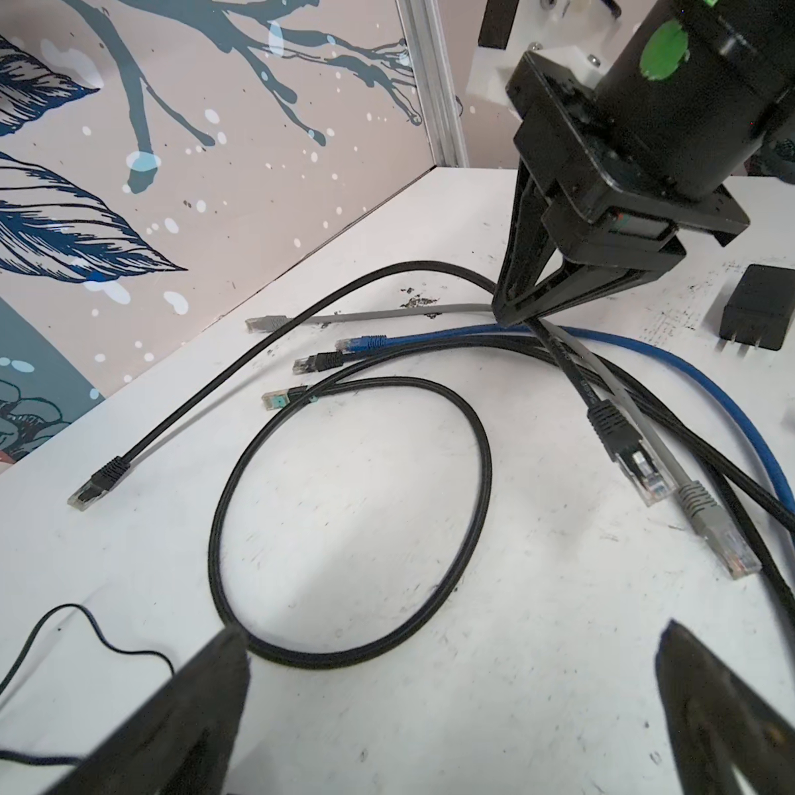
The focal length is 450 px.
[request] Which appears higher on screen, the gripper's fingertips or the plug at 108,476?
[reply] The plug at 108,476
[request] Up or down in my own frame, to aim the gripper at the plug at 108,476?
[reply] Down
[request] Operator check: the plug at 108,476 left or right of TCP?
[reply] Left
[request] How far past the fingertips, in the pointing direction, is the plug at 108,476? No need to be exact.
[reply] 21 cm
